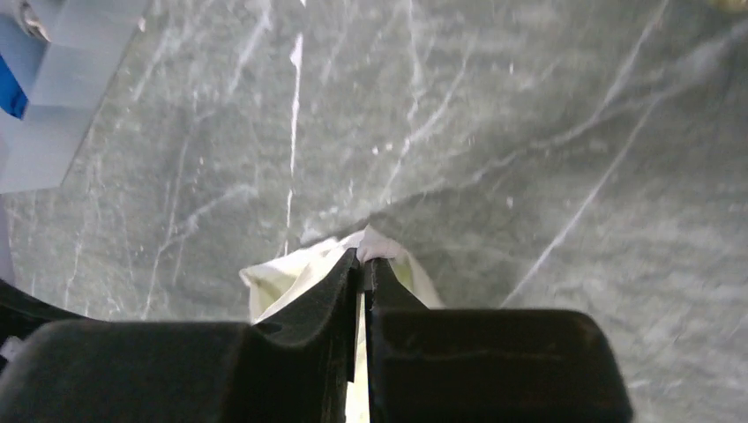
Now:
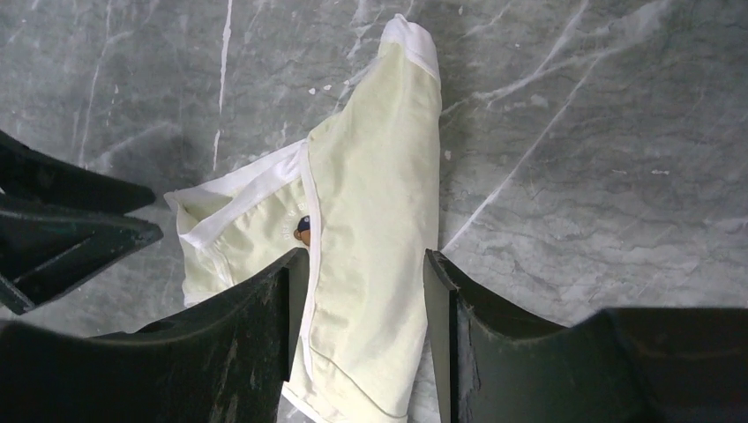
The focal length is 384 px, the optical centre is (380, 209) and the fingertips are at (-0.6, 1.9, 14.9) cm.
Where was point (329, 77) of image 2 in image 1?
[390, 138]
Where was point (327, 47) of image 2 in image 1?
[387, 111]
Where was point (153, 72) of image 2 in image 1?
[232, 144]
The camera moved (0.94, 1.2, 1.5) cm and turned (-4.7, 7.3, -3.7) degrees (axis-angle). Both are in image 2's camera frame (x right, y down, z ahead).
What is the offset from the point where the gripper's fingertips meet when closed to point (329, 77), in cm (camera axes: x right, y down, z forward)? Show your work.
In image 1: (390, 138)
Lens distortion: small
Without the rotation = (390, 138) rotated by (4.7, -7.3, 3.7) degrees = (346, 104)
Shift in y = 104 - 77 = 27 px
Pixels from centre = 104 - 209 = -105 px
Depth = (focal length · move down - pixels from centre · move ahead) / shift = (384 · 1.2 - (-105) · 1.5) / 27 = (460.8 - (-157.5)) / 27 = 618.3 / 27 = 22.9 cm
Right of the camera = (x - centre x) · depth / focal length = (329 - 380) · 22.9 / 384 = -3.0 cm
Down from the camera = (y - centre y) · depth / focal length = (77 - 209) · 22.9 / 384 = -7.9 cm
From the fingertips = (right, down, depth) - fingertips = (-3.0, -7.9, 22.9) - (-0.6, 1.9, 14.9) = (-2.4, -9.8, 8.0) cm
Would the fingertips close on that exact spot? no
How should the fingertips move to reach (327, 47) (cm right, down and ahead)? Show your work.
In image 1: (387, 111)
Lens distortion: small
Without the rotation = (387, 111) rotated by (4.7, -7.3, 3.7) degrees = (345, 75)
Shift in y = 75 - 47 = 28 px
Pixels from centre = 75 - 209 = -134 px
Depth = (focal length · move down - pixels from centre · move ahead) / shift = (384 · 1.2 - (-134) · 1.5) / 28 = (460.8 - (-201)) / 28 = 661.8 / 28 = 23.6 cm
Right of the camera = (x - centre x) · depth / focal length = (327 - 380) · 23.6 / 384 = -3.3 cm
Down from the camera = (y - centre y) · depth / focal length = (47 - 209) · 23.6 / 384 = -10.0 cm
From the fingertips = (right, down, depth) - fingertips = (-3.3, -10.0, 23.6) - (-0.6, 1.9, 14.9) = (-2.7, -11.9, 8.7) cm
Would the fingertips close on that exact spot? no
